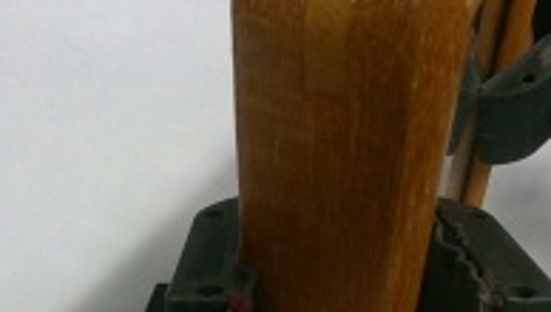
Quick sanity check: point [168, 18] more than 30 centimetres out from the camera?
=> yes
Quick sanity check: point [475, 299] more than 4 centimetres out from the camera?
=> yes
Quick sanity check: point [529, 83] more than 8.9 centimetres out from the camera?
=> yes
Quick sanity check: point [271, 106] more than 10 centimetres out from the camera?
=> no
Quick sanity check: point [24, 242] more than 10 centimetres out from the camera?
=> yes
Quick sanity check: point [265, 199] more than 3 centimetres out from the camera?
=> yes
